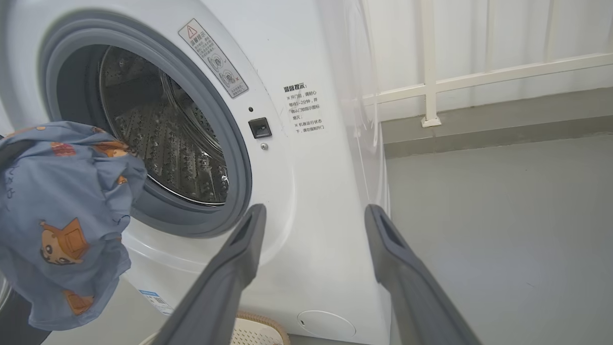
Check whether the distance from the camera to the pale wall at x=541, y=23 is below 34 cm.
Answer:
no
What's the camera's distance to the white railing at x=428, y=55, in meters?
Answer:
0.83
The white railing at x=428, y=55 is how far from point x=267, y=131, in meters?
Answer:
0.81
